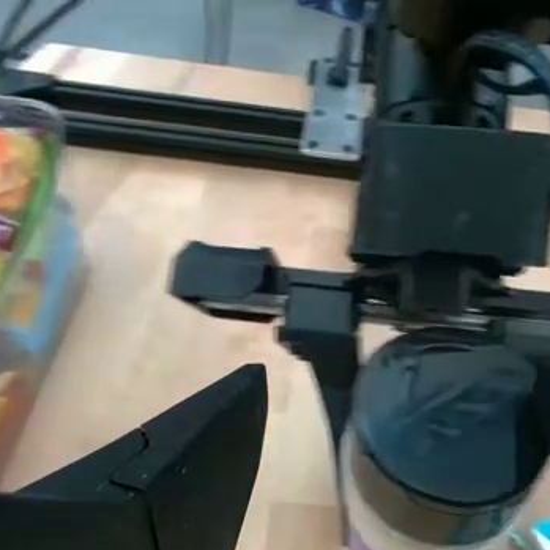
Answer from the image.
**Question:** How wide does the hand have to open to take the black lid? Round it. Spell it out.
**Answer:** four centimetres

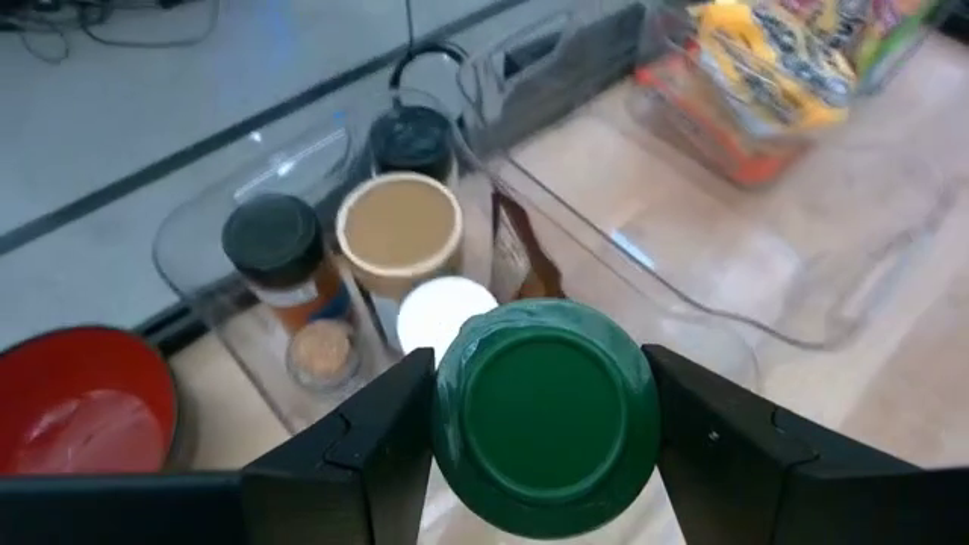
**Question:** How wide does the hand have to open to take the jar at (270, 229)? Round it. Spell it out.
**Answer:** four centimetres

